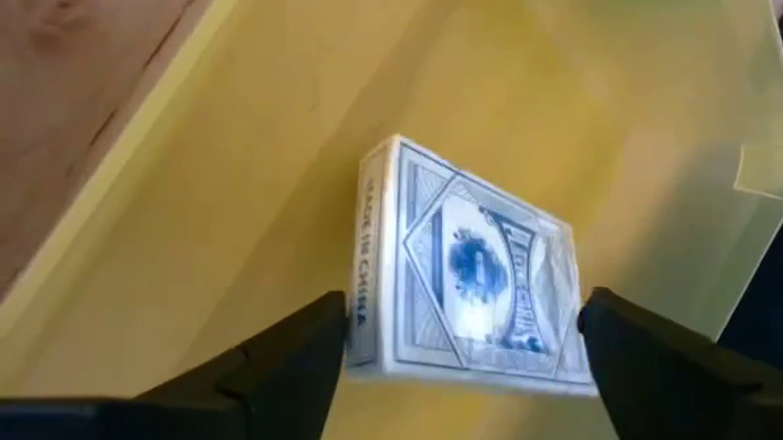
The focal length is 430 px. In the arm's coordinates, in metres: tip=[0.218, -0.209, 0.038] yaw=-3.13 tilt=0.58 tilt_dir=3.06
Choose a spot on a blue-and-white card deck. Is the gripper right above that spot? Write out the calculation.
Blue-and-white card deck: pixel (461, 281)
Where the gripper would land: (464, 306)
Error right in the picture ≈ 0.002 m
Error up in the picture ≈ 0.005 m
Picture right, in the arm's axes = (cos(yaw), sin(yaw)) = (cos(-3.13), sin(-3.13)) = (-1.000, -0.012)
Picture up, in the arm's axes = (-sin(yaw), cos(yaw)) = (0.012, -1.000)
Move = error right · picture right + error up · picture up = 0.002 · (-1.000, -0.012) + 0.005 · (0.012, -1.000) = (-0.002, -0.005) m
Goal = tip + move = (0.218, -0.209) + (-0.002, -0.005) = (0.216, -0.214) m
Length of the move = √((-0.002)² + (-0.005)²) = 0.005 m
Lined up (within 0.02 m)? 0.005 < 0.02, so yes
